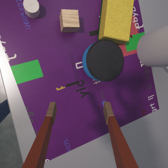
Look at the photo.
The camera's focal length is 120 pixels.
Relative to the camera, is the cap at (31, 8) farther off than the sponge at (115, 20)? True or false? false
How far into the scene is the can at (103, 60), counting from the camera? Roughly is fine. Reply in plain English. Close to 247mm.
I want to know how far the sponge at (115, 20) is from the point at (30, 122). Roughly is fine. Reply in plain English. That's roughly 266mm.
Looking at this photo, what's the depth of the block at (69, 20)? Roughly is fine. Reply in plain English. It's 224mm away.
Which object lies further away from the lens, the point at (88, 63) or the point at (79, 131)? Reply in plain English. The farther one is the point at (79, 131).
